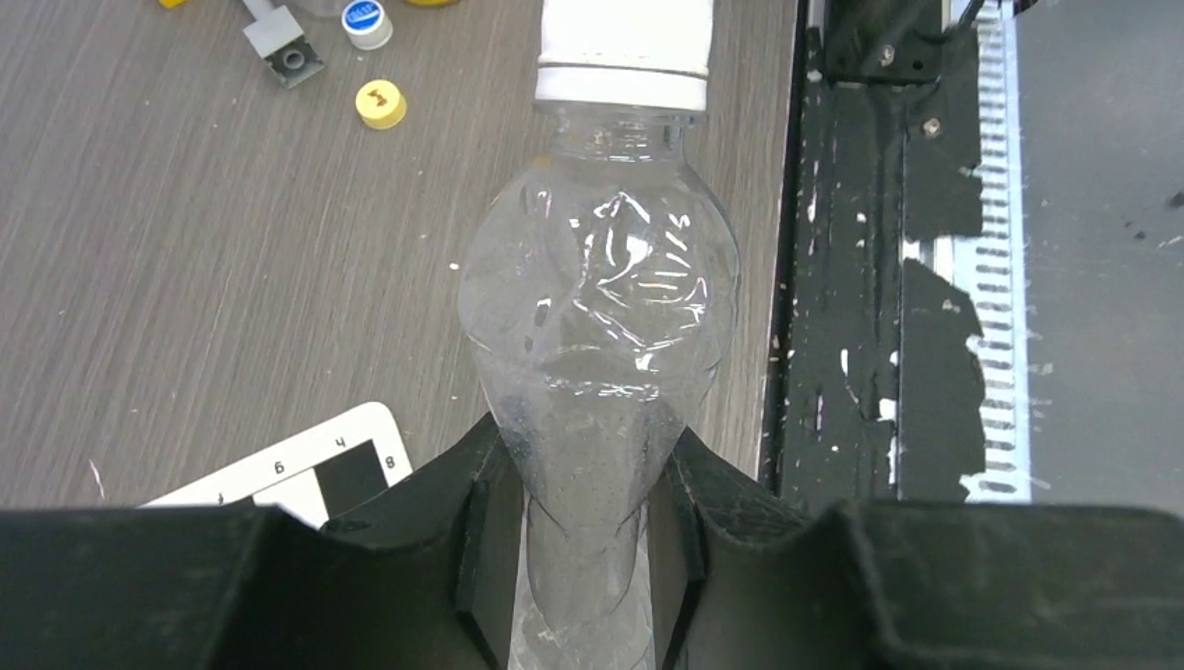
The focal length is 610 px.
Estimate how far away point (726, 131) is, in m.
0.378
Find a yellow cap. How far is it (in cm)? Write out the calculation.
Pixel: (380, 103)
Edges: (367, 83), (393, 126)
Size in the image = sqrt((393 - 367)**2 + (126 - 83)**2) = 50 px
Actual size ~ 3.3 cm
Distance = focal length * actual size / size in the image = 610 * 3.3 / 50 = 40.3 cm
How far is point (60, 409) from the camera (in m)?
0.360
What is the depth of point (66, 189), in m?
0.402
